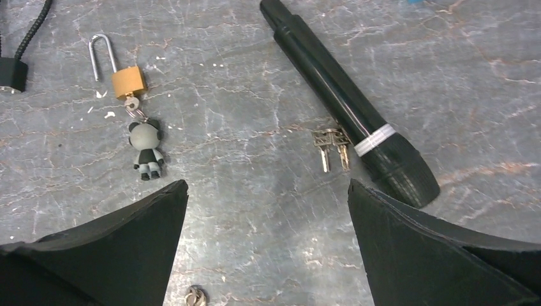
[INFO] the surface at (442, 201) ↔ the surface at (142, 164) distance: 11.1 inches
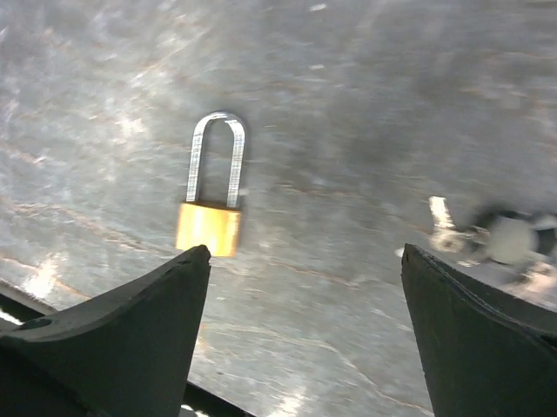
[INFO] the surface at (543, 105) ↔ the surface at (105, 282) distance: 10.1 inches
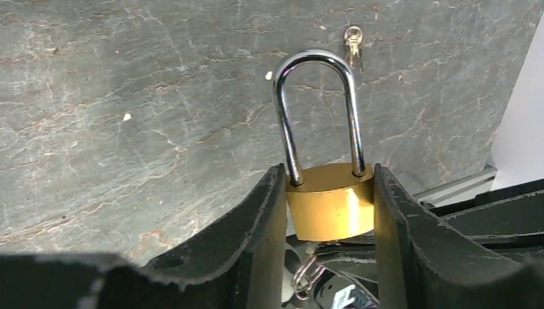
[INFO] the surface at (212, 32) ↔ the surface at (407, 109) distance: 9.7 inches
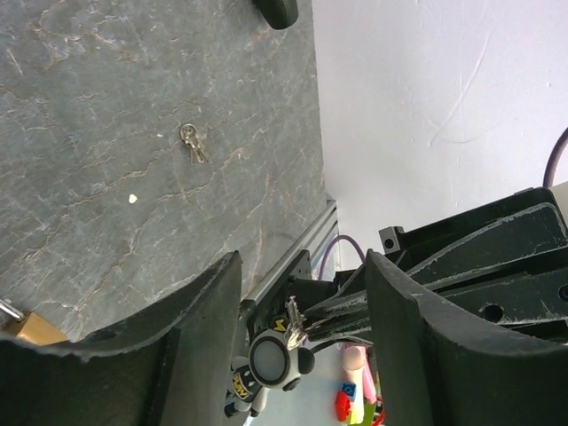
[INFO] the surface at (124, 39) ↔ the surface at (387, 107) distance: 20.1 inches
